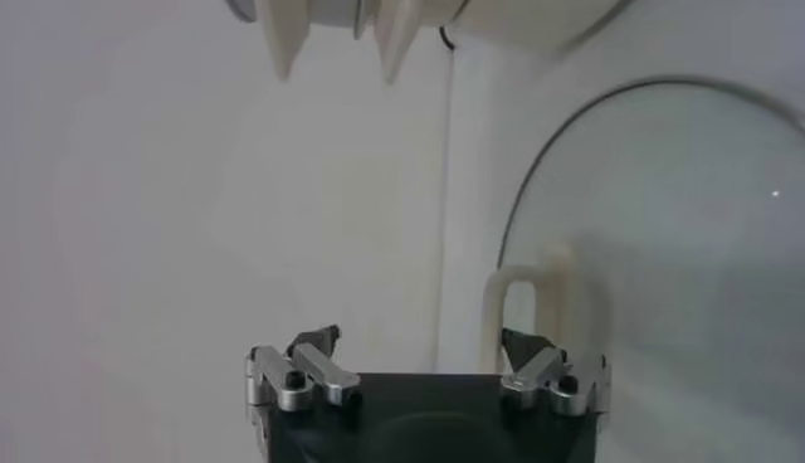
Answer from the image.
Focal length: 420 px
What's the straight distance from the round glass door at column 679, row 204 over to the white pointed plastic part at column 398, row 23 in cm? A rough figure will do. 15
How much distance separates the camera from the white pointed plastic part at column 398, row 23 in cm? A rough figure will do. 18
